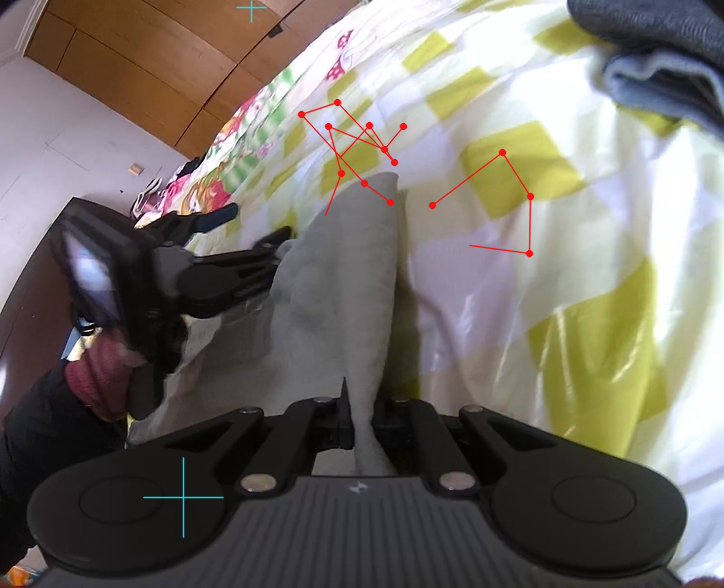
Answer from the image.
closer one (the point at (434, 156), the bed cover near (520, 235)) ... the bed cover near (520, 235)
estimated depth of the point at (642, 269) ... 0.082 m
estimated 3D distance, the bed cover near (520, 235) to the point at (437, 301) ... 0.044 m
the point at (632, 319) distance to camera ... 0.079 m
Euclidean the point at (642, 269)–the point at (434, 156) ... 0.146 m
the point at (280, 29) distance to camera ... 1.519 m
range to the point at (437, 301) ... 0.138 m
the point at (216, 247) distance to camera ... 0.471 m
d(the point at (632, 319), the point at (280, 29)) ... 2.266 m
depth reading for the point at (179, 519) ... 0.043 m
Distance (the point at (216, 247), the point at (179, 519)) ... 0.479 m
